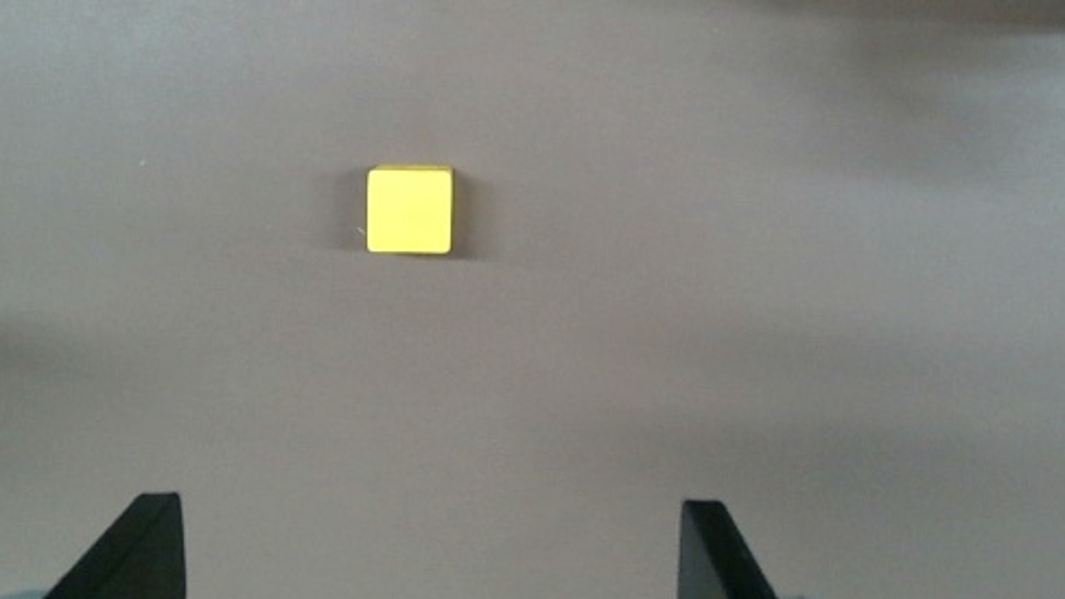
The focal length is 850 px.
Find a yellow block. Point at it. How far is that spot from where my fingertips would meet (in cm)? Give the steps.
Where the fingertips would meet: pixel (439, 521), depth ≈ 16.4 cm
Yellow block: pixel (410, 197), depth ≈ 49.9 cm
Ahead = object depth - fingertip depth = 49.9 - 16.4 = 33.5 cm
Right of the fingertips ≈ -3.9 cm
Down from the fingertips ≈ -6.9 cm
Total distance = √(ahead² + right² + down²) = √(33.5² + (-3.9)² + (-6.9)²) = 34.4 cm
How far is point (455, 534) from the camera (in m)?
0.577
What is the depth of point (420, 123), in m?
0.546
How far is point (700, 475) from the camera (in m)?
0.572
